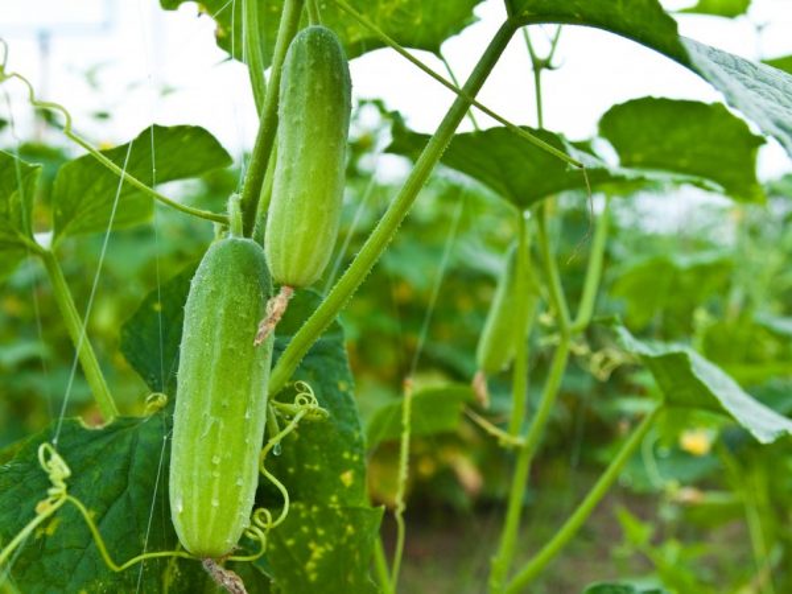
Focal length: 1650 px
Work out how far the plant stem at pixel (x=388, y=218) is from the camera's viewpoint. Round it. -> 62 cm.
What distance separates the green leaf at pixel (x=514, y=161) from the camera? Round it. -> 83 cm.
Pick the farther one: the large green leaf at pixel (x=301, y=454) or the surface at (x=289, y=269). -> The large green leaf at pixel (x=301, y=454).
